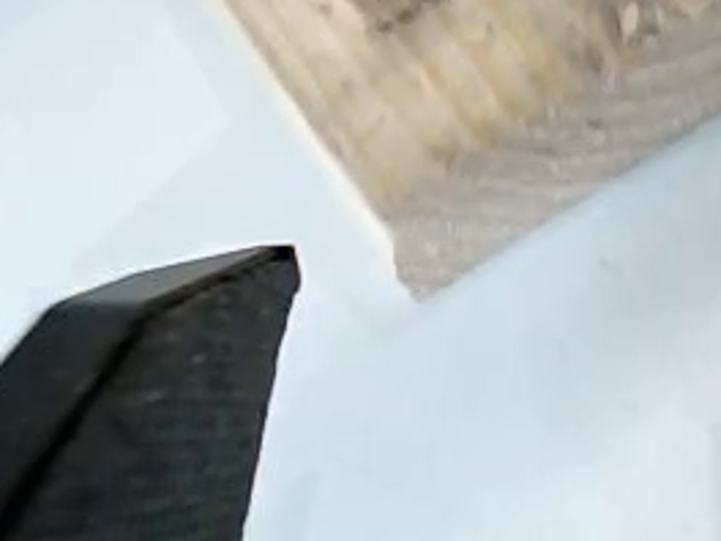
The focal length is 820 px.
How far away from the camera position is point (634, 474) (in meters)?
0.119

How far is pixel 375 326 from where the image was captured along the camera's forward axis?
0.147 metres

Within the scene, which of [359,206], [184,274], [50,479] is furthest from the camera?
[359,206]

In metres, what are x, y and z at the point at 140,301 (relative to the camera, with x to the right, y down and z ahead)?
(-0.019, 0.003, 0.078)

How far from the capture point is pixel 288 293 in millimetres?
104

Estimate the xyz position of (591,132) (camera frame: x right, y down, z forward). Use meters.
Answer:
(0.039, -0.024, 0.136)

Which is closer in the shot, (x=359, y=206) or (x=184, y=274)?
(x=184, y=274)

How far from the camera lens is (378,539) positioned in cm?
12.7

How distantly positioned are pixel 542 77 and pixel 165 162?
81 mm

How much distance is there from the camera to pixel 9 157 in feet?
0.631

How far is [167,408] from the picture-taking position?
0.076m

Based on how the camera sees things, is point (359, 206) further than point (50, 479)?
Yes

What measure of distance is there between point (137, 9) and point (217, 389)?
0.491 ft

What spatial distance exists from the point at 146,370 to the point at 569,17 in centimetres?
10.0

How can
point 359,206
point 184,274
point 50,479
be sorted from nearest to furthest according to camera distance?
point 50,479 → point 184,274 → point 359,206

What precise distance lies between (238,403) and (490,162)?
0.063 meters

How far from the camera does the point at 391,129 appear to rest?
13.9cm

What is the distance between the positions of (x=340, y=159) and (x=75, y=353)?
0.075 m

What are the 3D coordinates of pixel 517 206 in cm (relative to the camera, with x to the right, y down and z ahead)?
(2.7, -1.1, 14.1)

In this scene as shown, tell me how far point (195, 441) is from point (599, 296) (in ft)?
0.254

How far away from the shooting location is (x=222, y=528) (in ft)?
0.282

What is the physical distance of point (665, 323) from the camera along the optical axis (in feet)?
0.421
